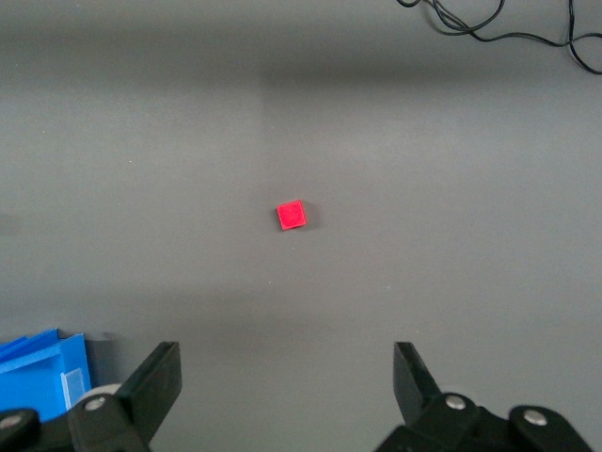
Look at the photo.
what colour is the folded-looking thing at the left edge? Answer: bright blue
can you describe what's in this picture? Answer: a small cube sits on a plain grey surface, with black gripper fingers at the bottom, a boxy object at the left and a cable at the top right.
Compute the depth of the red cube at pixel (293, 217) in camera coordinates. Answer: 56.2cm
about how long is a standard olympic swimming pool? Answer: 50 metres
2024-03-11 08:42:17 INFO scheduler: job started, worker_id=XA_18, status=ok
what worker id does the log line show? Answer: the worker id in the log line is XA_18.
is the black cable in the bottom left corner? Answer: no, the black cable is in the top right corner.
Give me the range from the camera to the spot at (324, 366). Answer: 60.0cm
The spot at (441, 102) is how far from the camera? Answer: 55.6cm
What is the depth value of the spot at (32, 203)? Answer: 59.1cm
